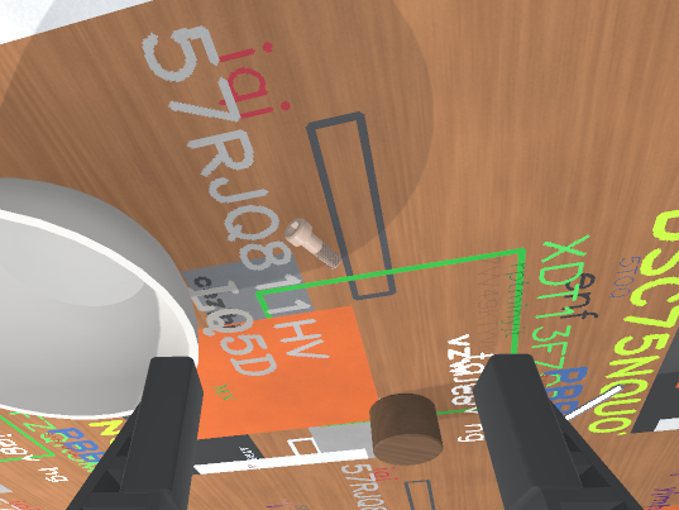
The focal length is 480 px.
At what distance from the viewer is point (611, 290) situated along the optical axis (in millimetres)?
204

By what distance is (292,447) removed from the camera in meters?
0.295

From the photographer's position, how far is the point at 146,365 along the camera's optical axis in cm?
18.5

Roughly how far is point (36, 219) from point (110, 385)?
9.6cm

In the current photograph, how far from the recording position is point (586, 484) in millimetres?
104

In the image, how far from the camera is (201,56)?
128 millimetres

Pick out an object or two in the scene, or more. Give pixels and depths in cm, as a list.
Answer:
- bolt (314, 243): 16.9 cm
- bowl (15, 295): 18.0 cm
- cylinder (405, 429): 23.9 cm

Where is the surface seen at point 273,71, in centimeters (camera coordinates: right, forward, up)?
(-1.9, 13.3, 5.1)

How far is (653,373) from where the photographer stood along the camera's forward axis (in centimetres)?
24.9

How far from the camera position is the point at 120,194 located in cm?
15.8

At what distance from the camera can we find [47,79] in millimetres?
130

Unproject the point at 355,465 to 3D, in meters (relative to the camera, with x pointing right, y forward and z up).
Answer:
(0.010, 0.315, -0.136)
